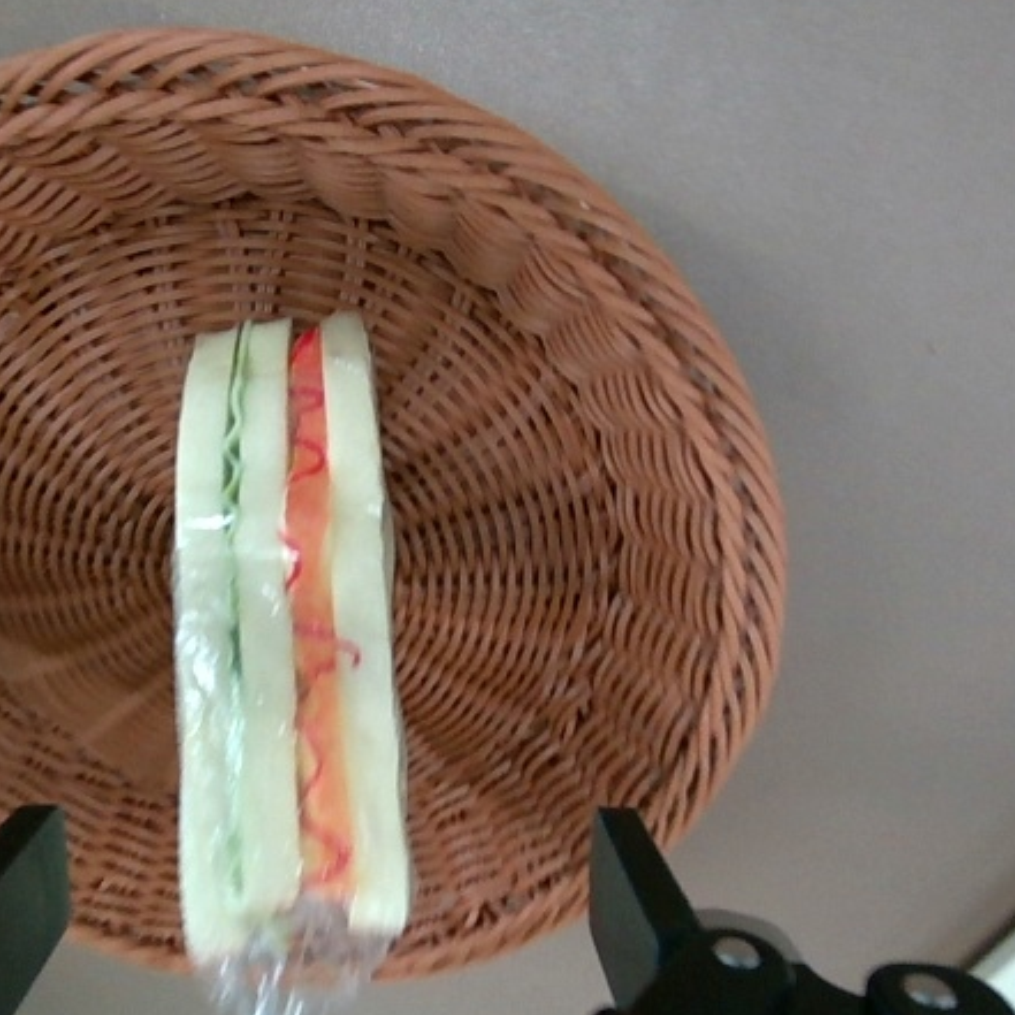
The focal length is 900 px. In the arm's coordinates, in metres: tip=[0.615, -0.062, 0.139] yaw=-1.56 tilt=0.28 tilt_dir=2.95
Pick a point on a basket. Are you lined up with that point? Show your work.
Basket: at (581, 452)
Where the gripper would land: (358, 681)
Gap right in the picture ~ 0.059 m
Gap up in the picture ~ 0.027 m
Picture right, in the arm's axes = (cos(yaw), sin(yaw)) = (cos(-1.56), sin(-1.56)) = (0.011, -1.000)
Picture up, in the arm's axes = (-sin(yaw), cos(yaw)) = (1.000, 0.011)
Move = gap right * picture right + gap up * picture up = 0.059 * (0.011, -1.000) + 0.027 * (1.000, 0.011) = (0.028, -0.059) m
Target = tip + move = (0.615, -0.062) + (0.028, -0.059) = (0.643, -0.121) m
Length of the move = sqrt(0.028**2 + (-0.059)**2) = 0.065 m
Lined up (within 0.02 m)? 0.065 >= 0.02, so no
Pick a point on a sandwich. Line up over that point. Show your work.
Sandwich: at (291, 659)
Where the gripper would land: (358, 681)
Gap right in the picture ~ -0.015 m
Gap up in the picture ~ 0.005 m
Picture right, in the arm's axes = (cos(yaw), sin(yaw)) = (cos(-1.56), sin(-1.56)) = (0.011, -1.000)
Picture up, in the arm's axes = (-sin(yaw), cos(yaw)) = (1.000, 0.011)
Move = gap right * picture right + gap up * picture up = -0.015 * (0.011, -1.000) + 0.005 * (1.000, 0.011) = (0.005, 0.015) m
Target = tip + move = (0.615, -0.062) + (0.005, 0.015) = (0.620, -0.047) m
Length of the move = sqrt(0.005**2 + 0.015**2) = 0.016 m
Lined up before moving (within 0.02 m)? 0.016 < 0.02, so yes
